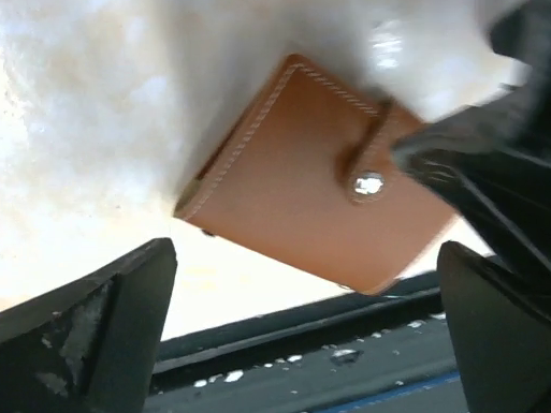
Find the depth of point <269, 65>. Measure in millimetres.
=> 164 millimetres, roughly.
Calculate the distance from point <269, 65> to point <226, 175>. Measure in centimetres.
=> Approximately 4.3 centimetres.
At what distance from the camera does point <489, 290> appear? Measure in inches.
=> It's about 4.1 inches away.
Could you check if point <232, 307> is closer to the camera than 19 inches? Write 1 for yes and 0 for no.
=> 1
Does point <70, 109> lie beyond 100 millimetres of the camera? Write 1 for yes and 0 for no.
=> 1
